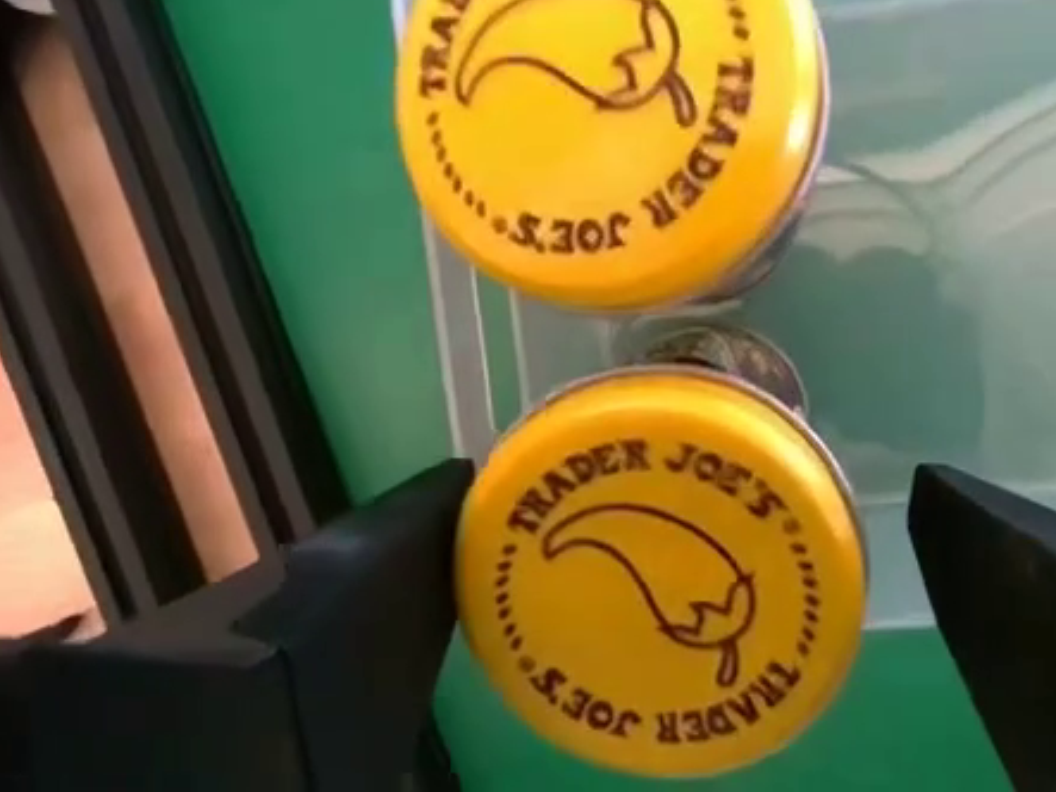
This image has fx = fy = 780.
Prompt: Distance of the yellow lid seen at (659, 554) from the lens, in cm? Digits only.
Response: 8.5

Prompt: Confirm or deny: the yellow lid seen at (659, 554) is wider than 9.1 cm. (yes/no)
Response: No.

